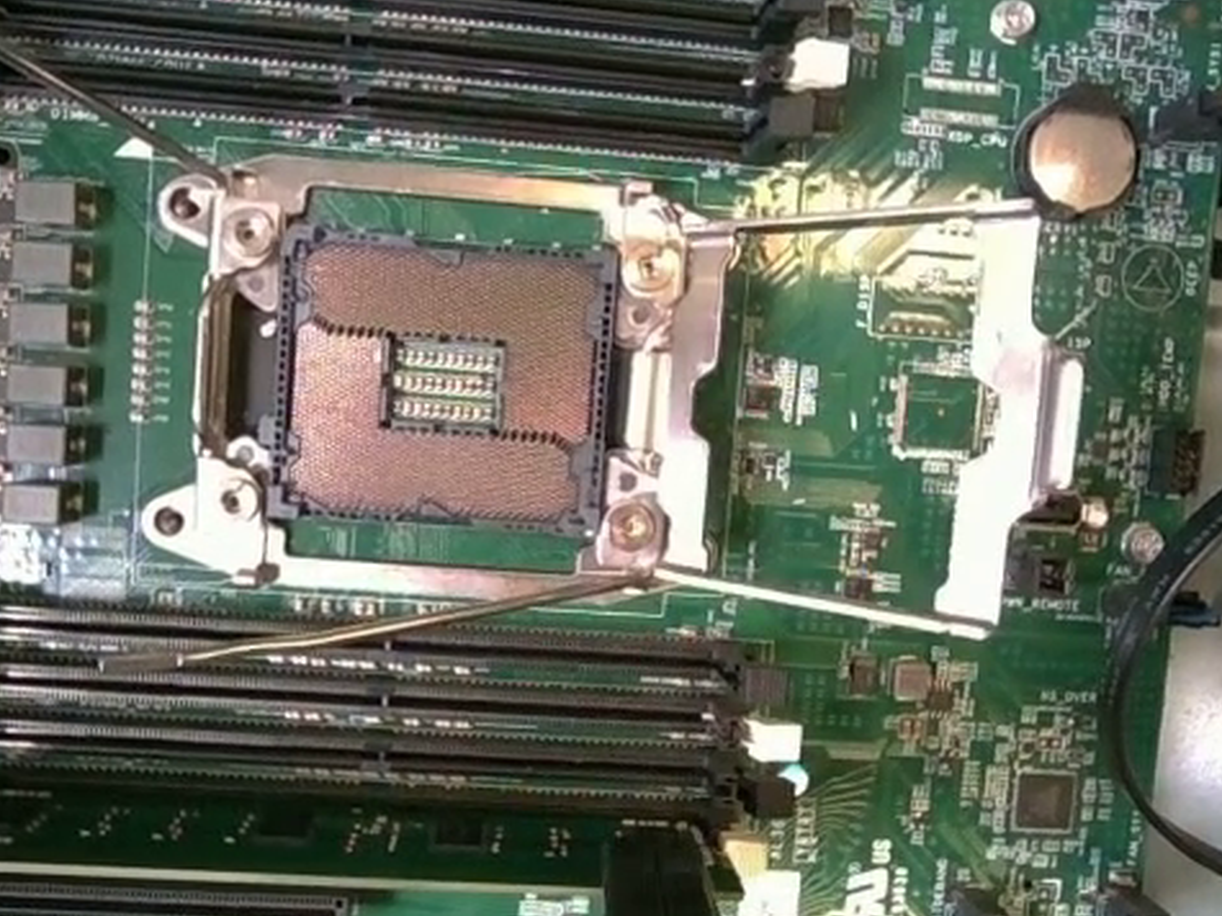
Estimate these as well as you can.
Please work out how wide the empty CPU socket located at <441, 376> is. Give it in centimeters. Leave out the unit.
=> 5.8
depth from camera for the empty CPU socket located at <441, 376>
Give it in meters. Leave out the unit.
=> 0.182
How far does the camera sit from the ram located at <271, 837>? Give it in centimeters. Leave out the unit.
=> 16.8
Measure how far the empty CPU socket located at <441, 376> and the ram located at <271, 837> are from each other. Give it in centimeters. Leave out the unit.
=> 8.4
